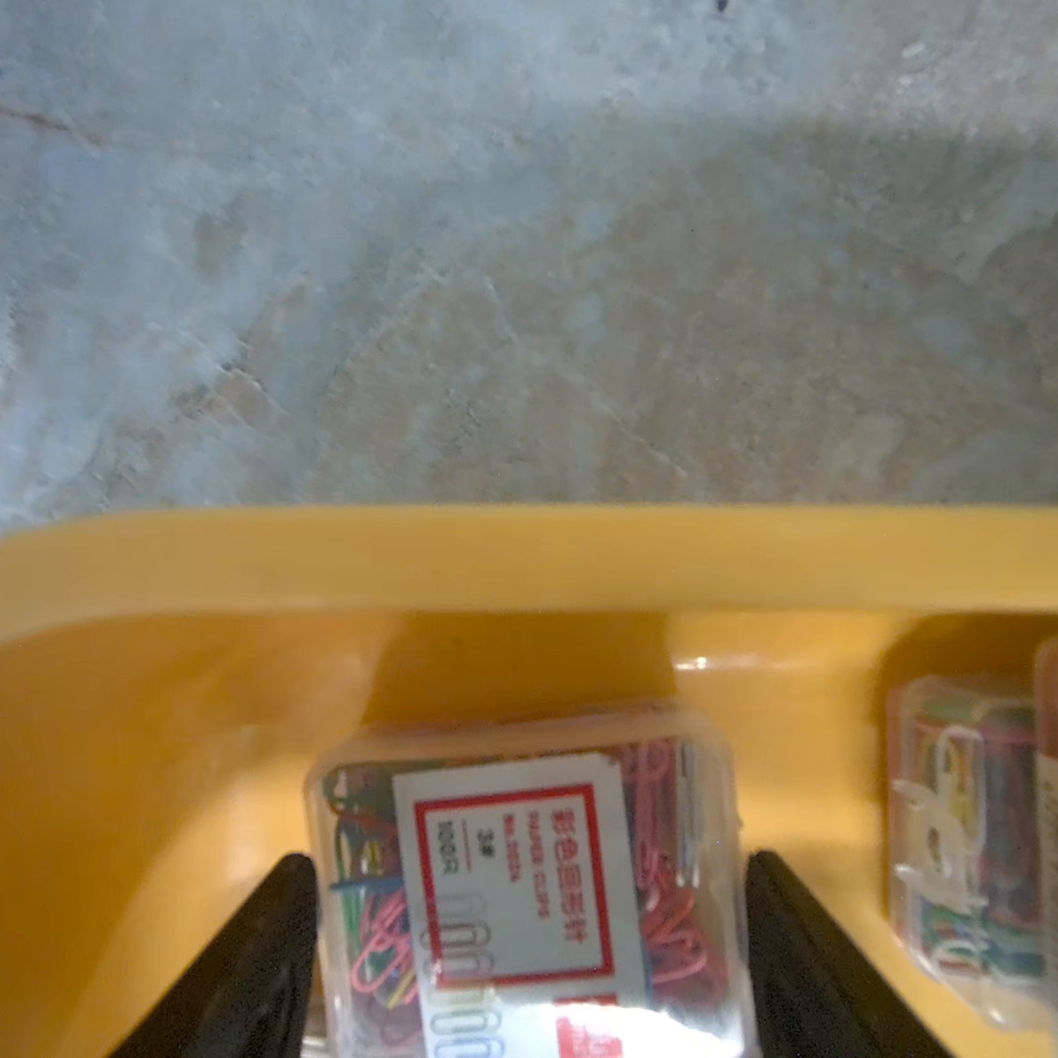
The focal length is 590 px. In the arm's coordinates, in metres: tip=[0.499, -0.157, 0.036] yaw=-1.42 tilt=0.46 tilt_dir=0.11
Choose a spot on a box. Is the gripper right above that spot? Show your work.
Box: at (524, 907)
Spot straight below the gripper: (530, 876)
Offset right in the picture ~ 0.000 m
Offset up in the picture ~ -0.003 m
Picture right, in the arm's axes = (cos(yaw), sin(yaw)) = (cos(-1.42), sin(-1.42)) = (0.150, -0.989)
Picture up, in the arm's axes = (-sin(yaw), cos(yaw)) = (0.989, 0.150)
Move = offset right * picture right + offset up * picture up = 0.000 * (0.150, -0.989) + (-0.003) * (0.989, 0.150) = (-0.003, 0.000) m
New position = tip + move = (0.499, -0.157) + (-0.003, 0.000) = (0.496, -0.157) m
Length of the move = sqrt((-0.003)**2 + 0.000**2) = 0.003 m
Lined up (within 0.02 m)? 0.003 < 0.02, so yes
